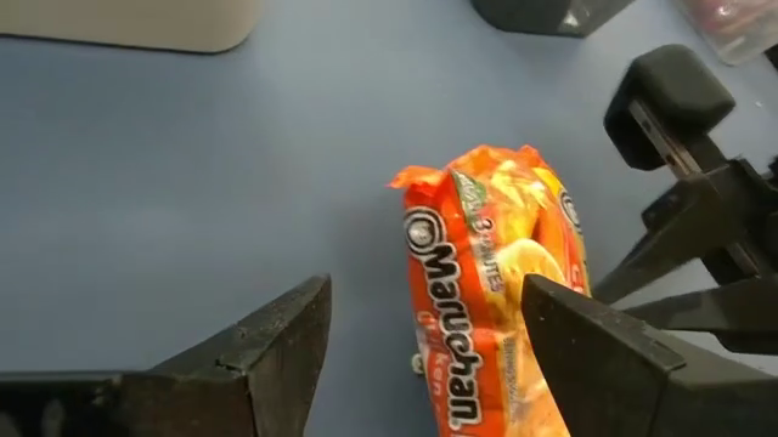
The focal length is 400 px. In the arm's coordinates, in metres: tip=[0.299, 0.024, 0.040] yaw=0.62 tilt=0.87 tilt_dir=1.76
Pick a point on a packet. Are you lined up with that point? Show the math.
Packet: pixel (494, 291)
Where the gripper would land if lowered straight down: (417, 295)
Gap right in the image ~ 0.016 m
Gap up in the image ~ 0.000 m
Image right, in the arm's axes = (cos(yaw), sin(yaw)) = (cos(0.62), sin(0.62)) = (0.814, 0.581)
Image up, in the arm's axes = (-sin(yaw), cos(yaw)) = (-0.581, 0.814)
Move = gap right * image right + gap up * image up = 0.016 * (0.814, 0.581) + 0.000 * (-0.581, 0.814) = (0.013, 0.009) m
New position = tip + move = (0.299, 0.024) + (0.013, 0.009) = (0.312, 0.033) m
Length of the move = sqrt(0.013**2 + 0.009**2) = 0.016 m
Lined up (within 0.02 m)? 0.016 < 0.02, so yes
